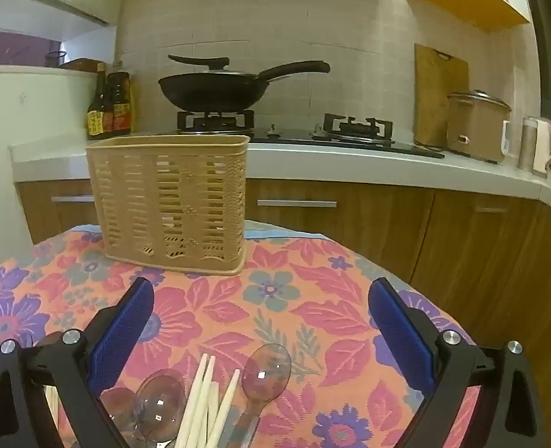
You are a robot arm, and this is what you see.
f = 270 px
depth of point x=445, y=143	96 centimetres
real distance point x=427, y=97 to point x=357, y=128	55 centimetres
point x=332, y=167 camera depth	45 centimetres
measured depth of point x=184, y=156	23 centimetres
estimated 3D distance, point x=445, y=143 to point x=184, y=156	115 centimetres
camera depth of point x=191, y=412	14 centimetres
